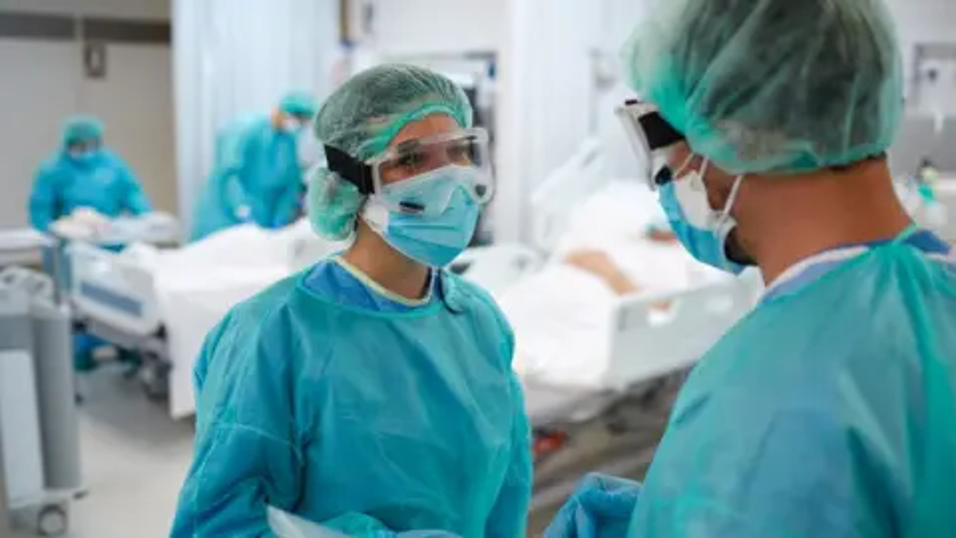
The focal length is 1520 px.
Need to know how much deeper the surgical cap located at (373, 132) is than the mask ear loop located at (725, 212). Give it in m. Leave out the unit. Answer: 0.48
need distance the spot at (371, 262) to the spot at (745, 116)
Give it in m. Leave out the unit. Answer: 0.73
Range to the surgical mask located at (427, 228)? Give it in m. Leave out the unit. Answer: 2.17
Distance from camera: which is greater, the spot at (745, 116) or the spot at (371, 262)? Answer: spot at (371, 262)
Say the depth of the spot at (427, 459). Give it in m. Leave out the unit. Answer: 2.07
